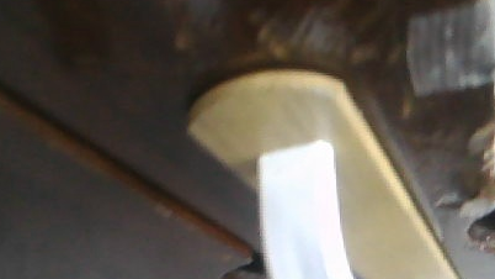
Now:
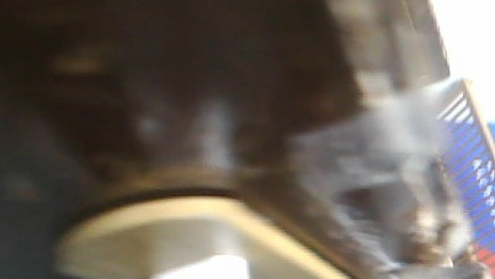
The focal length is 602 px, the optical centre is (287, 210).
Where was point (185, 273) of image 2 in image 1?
moved
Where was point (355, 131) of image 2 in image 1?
moved
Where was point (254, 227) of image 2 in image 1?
moved
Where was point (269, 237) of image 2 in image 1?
moved
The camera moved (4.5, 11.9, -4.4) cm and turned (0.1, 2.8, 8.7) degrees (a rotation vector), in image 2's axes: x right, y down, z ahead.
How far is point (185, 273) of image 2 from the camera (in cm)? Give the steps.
Same point in image 1: it moved, so can't triangulate
Depth by eye ≈ 9.0 cm
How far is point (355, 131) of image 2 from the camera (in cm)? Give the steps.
Same point in image 1: it moved, so can't triangulate
Depth by eye ≈ 8.0 cm
